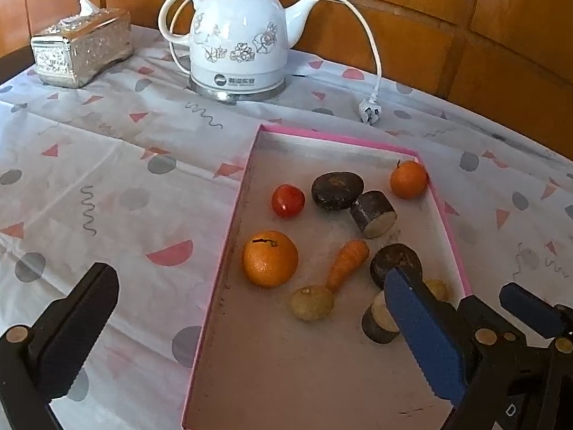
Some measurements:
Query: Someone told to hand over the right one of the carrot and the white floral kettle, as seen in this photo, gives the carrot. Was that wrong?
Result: no
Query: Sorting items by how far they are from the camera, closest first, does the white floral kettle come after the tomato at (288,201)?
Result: yes
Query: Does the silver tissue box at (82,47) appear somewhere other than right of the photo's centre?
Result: yes
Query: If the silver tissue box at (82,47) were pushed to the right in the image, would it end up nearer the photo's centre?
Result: yes
